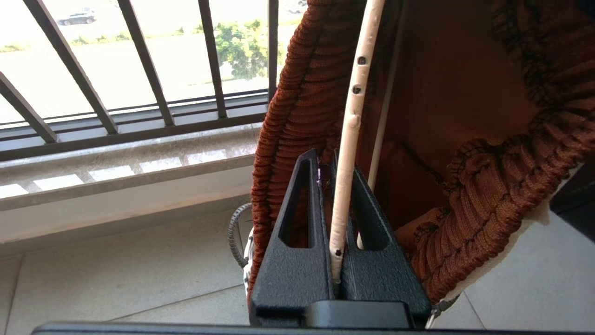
What depth would a depth sensor at the camera report for the point at column 105, row 209?
=> 0.815m
1m: is the point at column 181, row 48 farther than that from the camera?
=> No
Guess how far the point at column 225, row 158 is from the lens.
=> 0.762m
